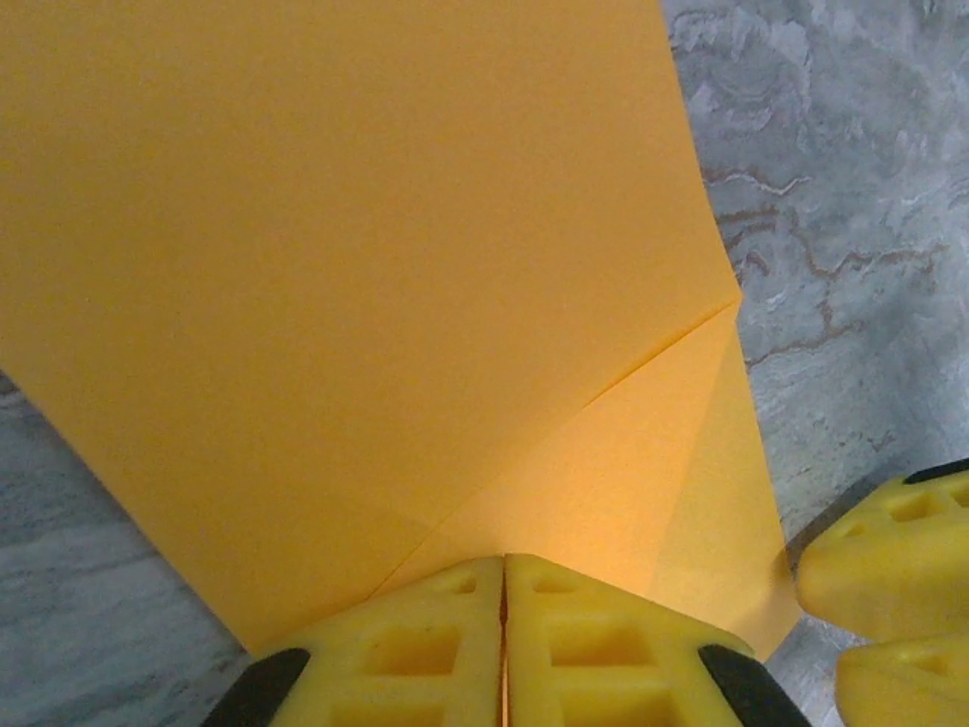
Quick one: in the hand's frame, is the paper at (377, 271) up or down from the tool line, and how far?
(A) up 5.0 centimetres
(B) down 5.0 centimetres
(A) up 5.0 centimetres
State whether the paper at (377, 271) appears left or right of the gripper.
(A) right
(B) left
(B) left
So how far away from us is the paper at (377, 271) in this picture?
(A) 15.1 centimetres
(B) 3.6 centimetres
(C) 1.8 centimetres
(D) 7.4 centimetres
(D) 7.4 centimetres
